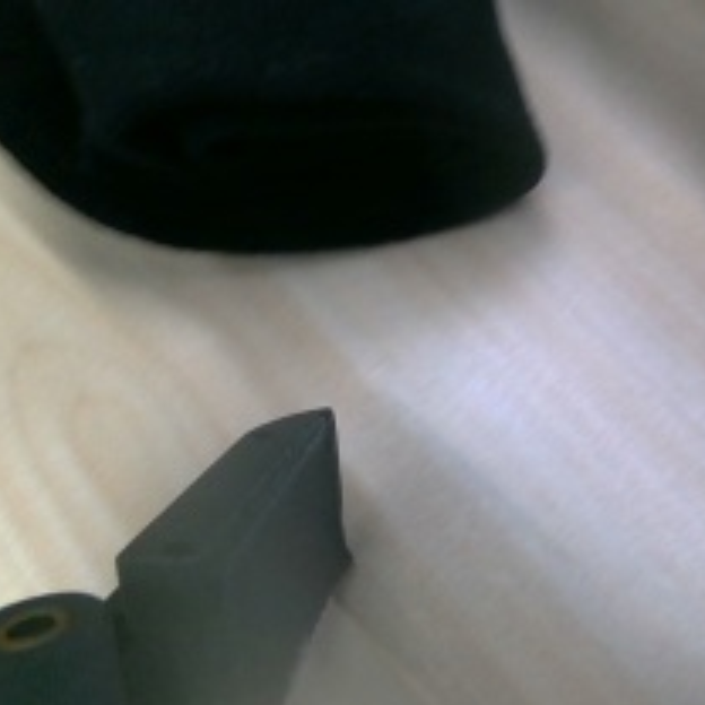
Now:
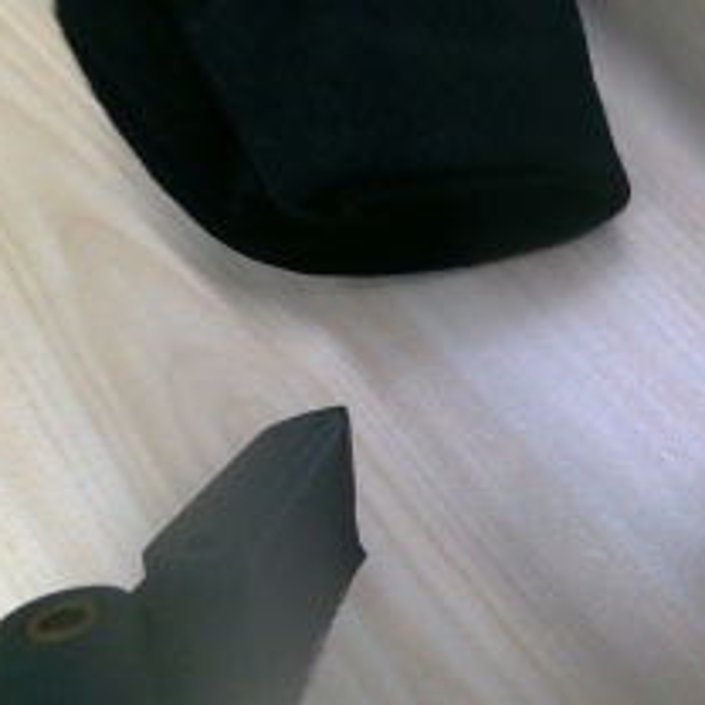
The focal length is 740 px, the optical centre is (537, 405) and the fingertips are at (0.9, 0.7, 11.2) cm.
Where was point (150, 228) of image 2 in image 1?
[6, 204]
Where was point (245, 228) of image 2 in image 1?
[100, 192]
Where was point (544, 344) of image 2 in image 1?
[451, 334]
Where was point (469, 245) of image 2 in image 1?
[365, 219]
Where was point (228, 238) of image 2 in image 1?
[84, 205]
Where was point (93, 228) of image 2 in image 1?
out of view
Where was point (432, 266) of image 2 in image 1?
[323, 244]
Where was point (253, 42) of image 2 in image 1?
out of view
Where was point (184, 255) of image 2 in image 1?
[42, 234]
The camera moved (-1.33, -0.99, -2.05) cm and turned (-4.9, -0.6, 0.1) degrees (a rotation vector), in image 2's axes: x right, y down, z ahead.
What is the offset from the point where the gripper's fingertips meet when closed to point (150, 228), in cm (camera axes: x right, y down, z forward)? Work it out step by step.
Same point in image 1: (6, 204)
Lens distortion: small
Corrected for the turn = (6, 204) rotated by (4.9, 0.6, -0.1) degrees = (3, 137)
Disparity in x = 3 - 150 = -147 px
Pixels from centre = 3 - 537 = -534 px
Depth = (focal length * move right - pixels from centre * move ahead) / disparity = (740 * (-1.33) - (-534) * (-2.05)) / (-147) = (-984.2 - 1094.7) / (-147) = -2078.9 / (-147) = 14.1 cm
Right of the camera = (x - centre x) * depth / focal length = (150 - 537) * 14.1 / 740 = -7.4 cm
Down from the camera = (y - centre y) * depth / focal length = (228 - 405) * 14.1 / 740 = -3.4 cm
Offset = (right, down, depth) - fingertips = (-7.4, -3.4, 14.1) - (0.9, 0.7, 11.2) = (-8.3, -4.1, 2.9) cm
Is that point where the fingertips would close? no
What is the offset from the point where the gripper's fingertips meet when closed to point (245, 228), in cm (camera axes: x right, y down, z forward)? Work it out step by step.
Same point in image 1: (100, 192)
Lens distortion: small
Corrected for the turn = (100, 192) rotated by (4.9, 0.6, -0.1) degrees = (98, 124)
Disparity in x = 98 - 245 = -147 px
Pixels from centre = 98 - 537 = -439 px
Depth = (focal length * move right - pixels from centre * move ahead) / disparity = (740 * (-1.33) - (-439) * (-2.05)) / (-147) = (-984.2 - 899.95) / (-147) = -1884.15 / (-147) = 12.8 cm
Right of the camera = (x - centre x) * depth / focal length = (245 - 537) * 12.8 / 740 = -5.1 cm
Down from the camera = (y - centre y) * depth / focal length = (228 - 405) * 12.8 / 740 = -3.1 cm
Offset = (right, down, depth) - fingertips = (-5.1, -3.1, 12.8) - (0.9, 0.7, 11.2) = (-6.0, -3.8, 1.6) cm
Is that point where the fingertips would close? no
